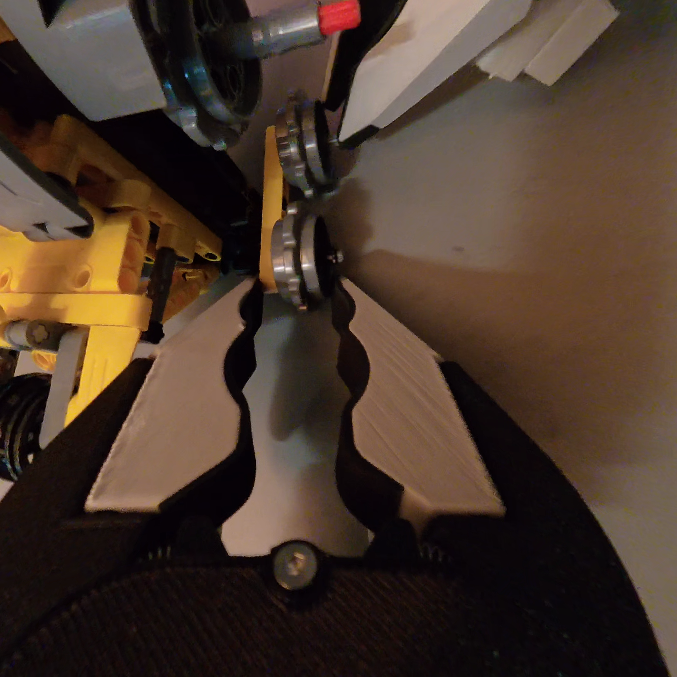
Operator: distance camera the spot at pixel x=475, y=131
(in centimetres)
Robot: 15.7 centimetres.
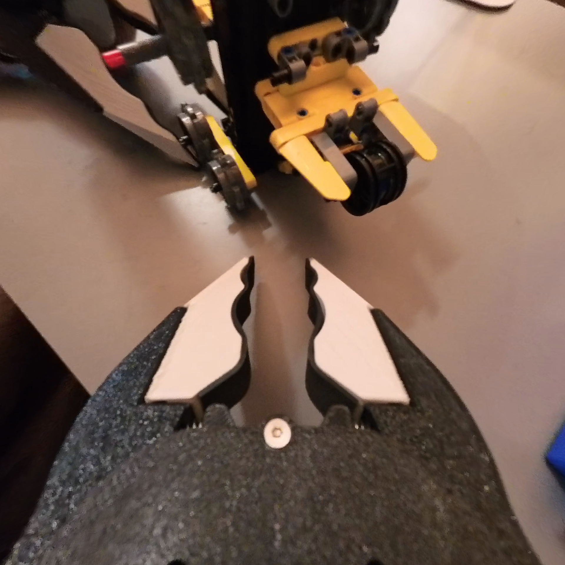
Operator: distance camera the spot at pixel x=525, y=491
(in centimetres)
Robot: 12.9 centimetres.
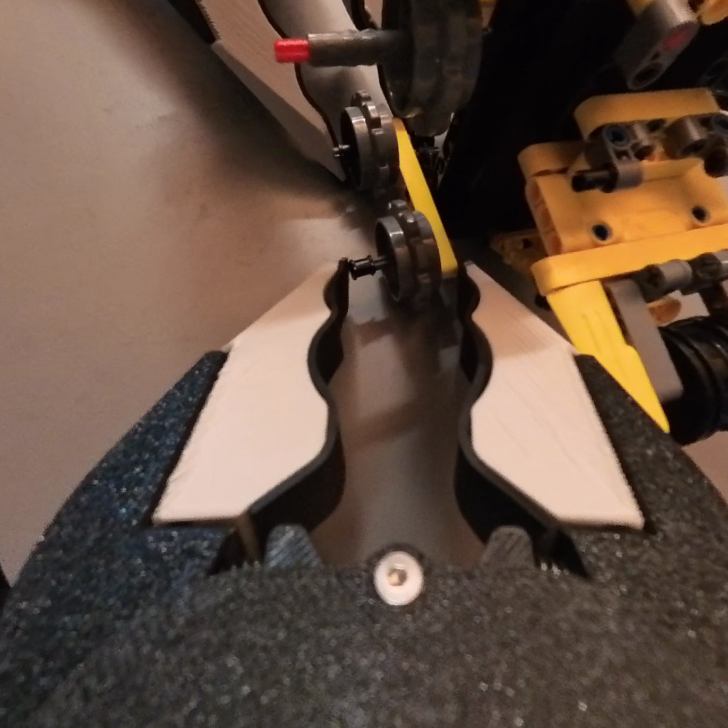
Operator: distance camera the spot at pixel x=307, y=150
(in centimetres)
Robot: 16.2 centimetres.
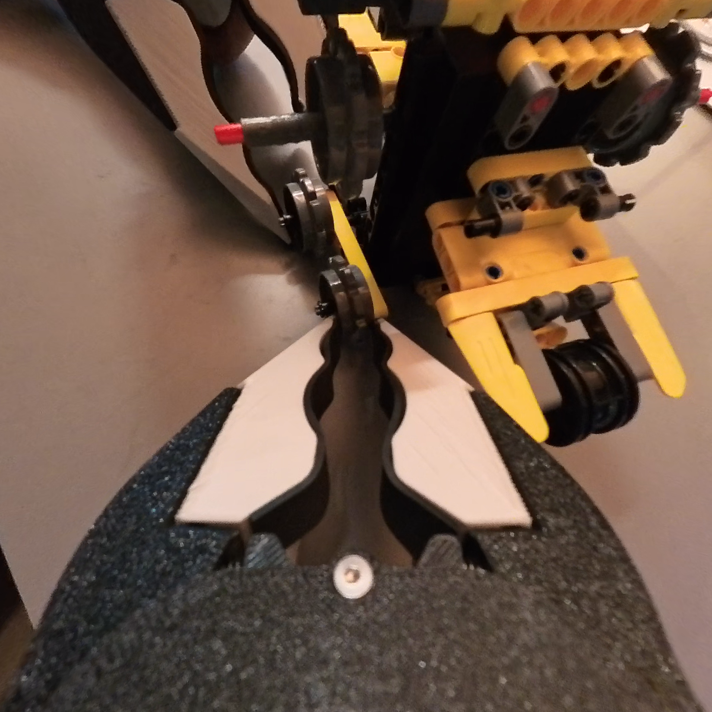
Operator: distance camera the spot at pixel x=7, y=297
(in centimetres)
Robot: 15.4 centimetres.
